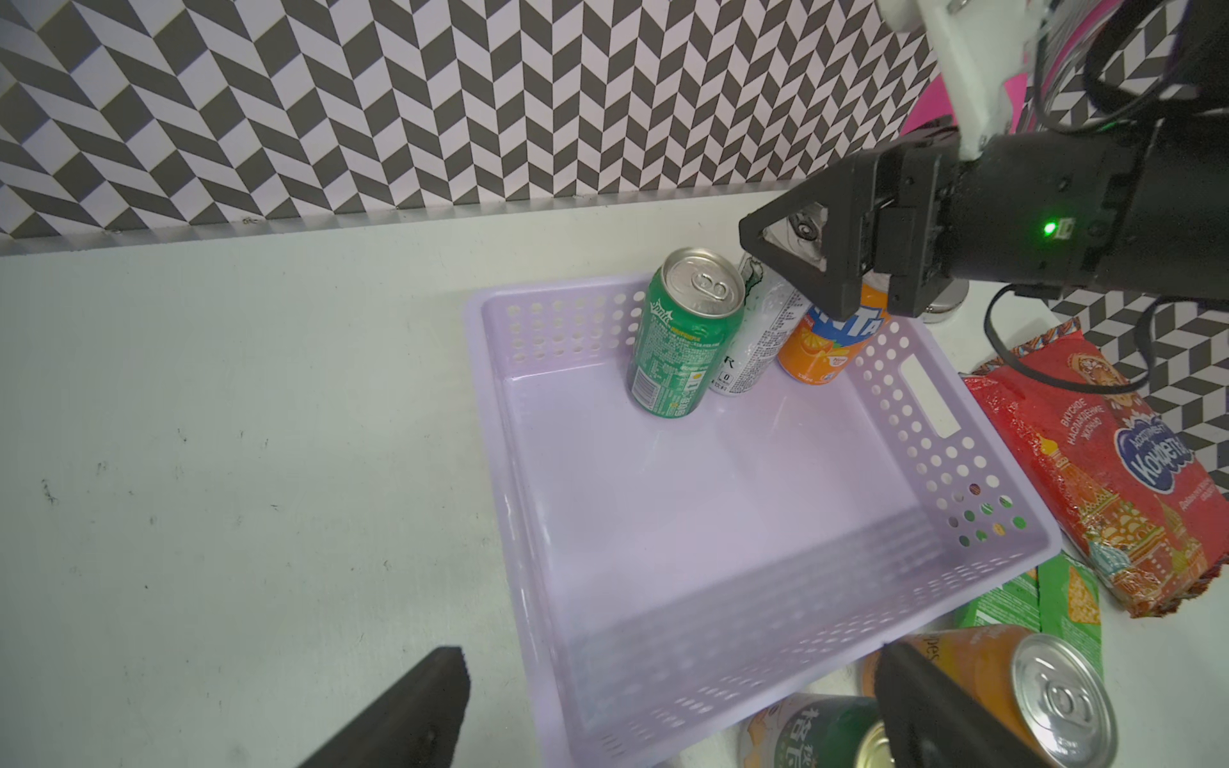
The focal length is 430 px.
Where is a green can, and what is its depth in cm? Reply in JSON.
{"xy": [685, 333], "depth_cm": 26.8}
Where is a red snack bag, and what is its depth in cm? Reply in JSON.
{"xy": [1130, 466], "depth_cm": 38.3}
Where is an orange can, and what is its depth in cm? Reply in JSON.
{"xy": [831, 340], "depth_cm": 34.8}
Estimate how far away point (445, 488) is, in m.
0.293
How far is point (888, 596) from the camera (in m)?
0.322
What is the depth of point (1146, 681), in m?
0.343
